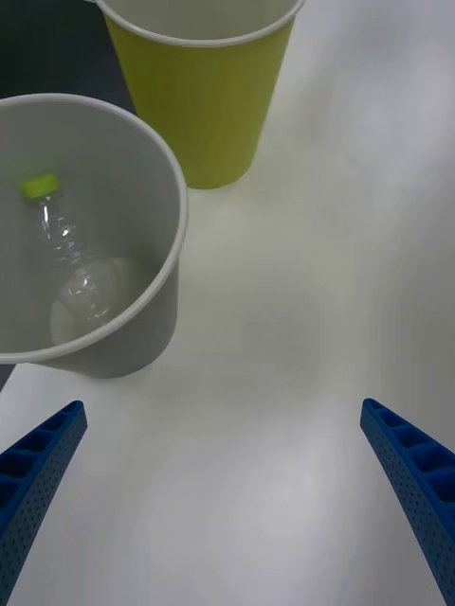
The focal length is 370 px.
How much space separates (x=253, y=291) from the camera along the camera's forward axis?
1.589ft

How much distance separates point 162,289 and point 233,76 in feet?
0.782

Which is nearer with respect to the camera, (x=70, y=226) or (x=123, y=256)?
(x=70, y=226)

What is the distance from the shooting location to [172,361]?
449 millimetres

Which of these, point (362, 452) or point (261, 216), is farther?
point (261, 216)

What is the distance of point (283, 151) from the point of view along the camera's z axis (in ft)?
1.857

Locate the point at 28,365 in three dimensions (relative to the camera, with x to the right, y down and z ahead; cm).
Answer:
(-23.4, 7.2, 44.0)

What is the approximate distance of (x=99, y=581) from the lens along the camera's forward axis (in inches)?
14.59

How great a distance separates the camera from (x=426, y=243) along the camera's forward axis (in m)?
0.520

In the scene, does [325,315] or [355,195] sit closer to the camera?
[325,315]

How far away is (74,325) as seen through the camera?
44.9 centimetres

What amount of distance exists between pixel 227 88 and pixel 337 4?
524 millimetres

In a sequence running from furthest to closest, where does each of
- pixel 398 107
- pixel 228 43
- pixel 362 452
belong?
pixel 398 107, pixel 362 452, pixel 228 43

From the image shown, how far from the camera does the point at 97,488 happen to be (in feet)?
1.308

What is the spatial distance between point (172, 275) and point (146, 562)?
0.310 meters

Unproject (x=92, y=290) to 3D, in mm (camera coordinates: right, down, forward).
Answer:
(-165, -18, 459)

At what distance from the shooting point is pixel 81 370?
328 millimetres

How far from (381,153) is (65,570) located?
674 millimetres

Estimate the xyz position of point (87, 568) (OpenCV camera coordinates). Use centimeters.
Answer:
(-14.0, 26.8, 37.4)

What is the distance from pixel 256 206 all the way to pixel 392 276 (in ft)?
0.690

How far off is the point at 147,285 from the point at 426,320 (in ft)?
1.187

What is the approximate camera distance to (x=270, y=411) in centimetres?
43.3

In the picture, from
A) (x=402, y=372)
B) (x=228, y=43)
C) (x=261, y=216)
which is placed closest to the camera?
(x=228, y=43)
